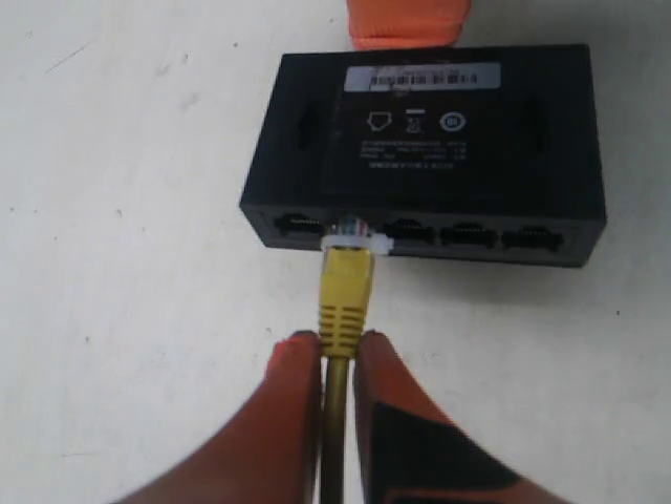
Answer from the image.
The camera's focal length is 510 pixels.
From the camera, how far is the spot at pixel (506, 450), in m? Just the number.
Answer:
0.143
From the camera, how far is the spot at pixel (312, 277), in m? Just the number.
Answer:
0.181
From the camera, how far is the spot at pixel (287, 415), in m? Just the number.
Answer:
0.080
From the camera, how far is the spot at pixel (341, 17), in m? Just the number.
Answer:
0.207
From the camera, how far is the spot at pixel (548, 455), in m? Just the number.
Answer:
0.139
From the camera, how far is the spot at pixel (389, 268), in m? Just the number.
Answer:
0.170
